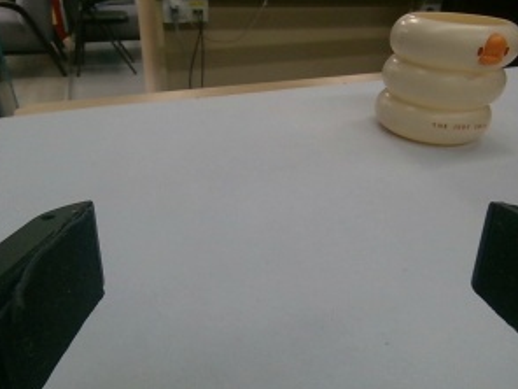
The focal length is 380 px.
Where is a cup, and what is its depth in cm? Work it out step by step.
Position in the image: (447, 77)
Endpoints: (385, 63), (503, 90)
Apparent size = sqrt((503 - 385)^2 + (90 - 63)^2) = 121 px
Actual size: about 10.0 cm
Depth = focal length * actual size / apparent size = 380 * 10.0 / 121 = 31.4 cm
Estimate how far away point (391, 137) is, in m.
0.35
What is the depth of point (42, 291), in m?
0.07
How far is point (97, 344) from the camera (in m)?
0.16
